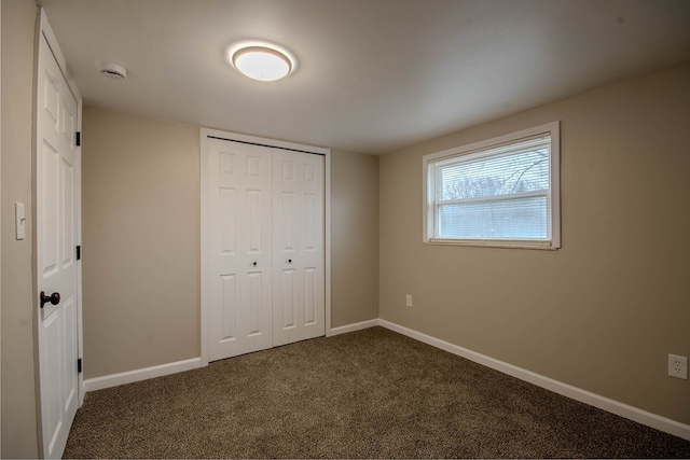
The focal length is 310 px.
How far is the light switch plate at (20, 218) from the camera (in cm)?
119.6
